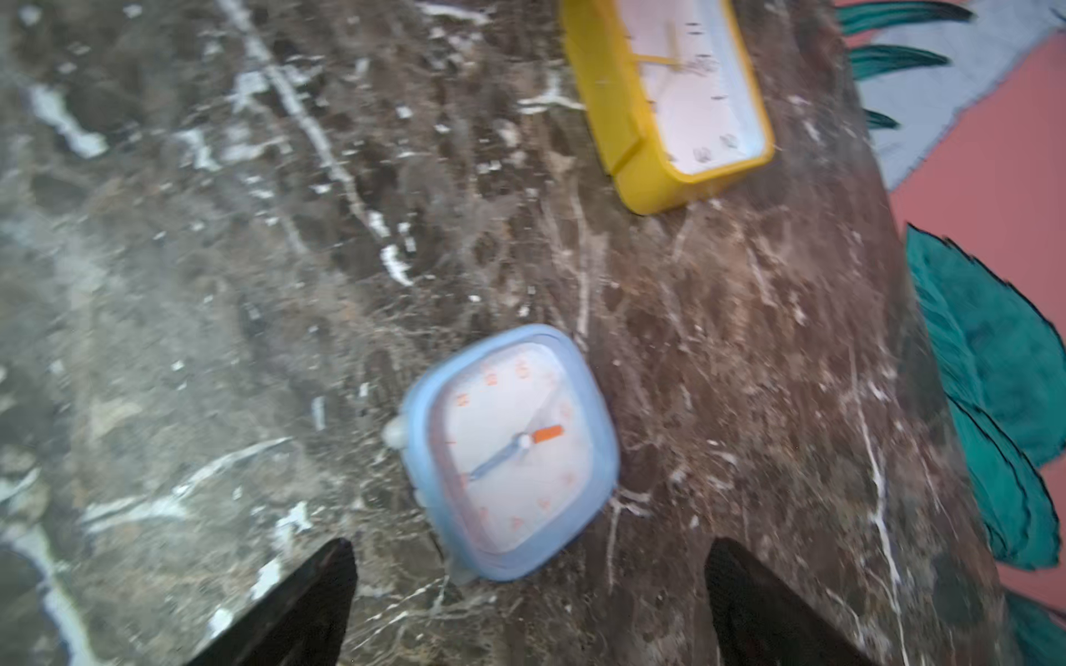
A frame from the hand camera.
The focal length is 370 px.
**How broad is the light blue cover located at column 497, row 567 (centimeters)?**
9.2cm

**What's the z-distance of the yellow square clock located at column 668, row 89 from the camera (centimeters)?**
23.4cm

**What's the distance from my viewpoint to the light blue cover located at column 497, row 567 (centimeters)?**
15.0cm

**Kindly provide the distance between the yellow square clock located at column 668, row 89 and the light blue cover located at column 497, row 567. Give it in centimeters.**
26.7cm

